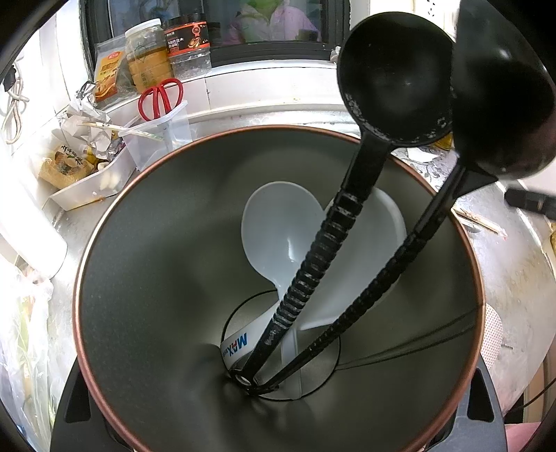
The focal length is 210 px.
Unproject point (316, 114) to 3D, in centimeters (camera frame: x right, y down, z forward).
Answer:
(7.4, -23.1, 34.6)

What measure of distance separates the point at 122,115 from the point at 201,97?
164 mm

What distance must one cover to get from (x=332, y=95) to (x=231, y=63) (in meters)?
0.219

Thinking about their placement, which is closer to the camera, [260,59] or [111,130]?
[111,130]

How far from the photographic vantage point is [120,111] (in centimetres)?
27.1

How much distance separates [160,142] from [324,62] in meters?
0.347

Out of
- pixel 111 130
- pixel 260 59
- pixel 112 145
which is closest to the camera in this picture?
pixel 111 130

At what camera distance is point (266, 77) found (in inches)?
11.48

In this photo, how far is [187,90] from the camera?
0.284 metres

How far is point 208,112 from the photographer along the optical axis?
0.322 m

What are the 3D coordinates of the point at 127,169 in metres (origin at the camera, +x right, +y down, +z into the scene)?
(-0.248, -0.114, 0.277)

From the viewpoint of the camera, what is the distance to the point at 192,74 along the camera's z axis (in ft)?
0.912

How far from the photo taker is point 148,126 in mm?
223

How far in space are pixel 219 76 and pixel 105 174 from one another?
9.68 inches

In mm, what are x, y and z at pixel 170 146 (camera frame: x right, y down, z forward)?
(-158, -136, 269)

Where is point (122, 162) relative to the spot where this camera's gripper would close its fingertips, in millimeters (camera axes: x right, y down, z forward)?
(-243, -155, 127)

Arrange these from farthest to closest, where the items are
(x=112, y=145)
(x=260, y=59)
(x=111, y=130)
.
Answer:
(x=260, y=59), (x=112, y=145), (x=111, y=130)

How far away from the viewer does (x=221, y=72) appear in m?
0.281

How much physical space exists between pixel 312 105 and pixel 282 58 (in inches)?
5.63

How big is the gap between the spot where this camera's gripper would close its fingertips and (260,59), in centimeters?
45.0

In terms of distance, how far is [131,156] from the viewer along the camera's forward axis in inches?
10.91

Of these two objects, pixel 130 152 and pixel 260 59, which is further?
pixel 260 59

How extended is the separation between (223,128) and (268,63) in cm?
15.7

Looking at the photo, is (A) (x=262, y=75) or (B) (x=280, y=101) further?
(B) (x=280, y=101)

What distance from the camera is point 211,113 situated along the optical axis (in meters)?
0.322
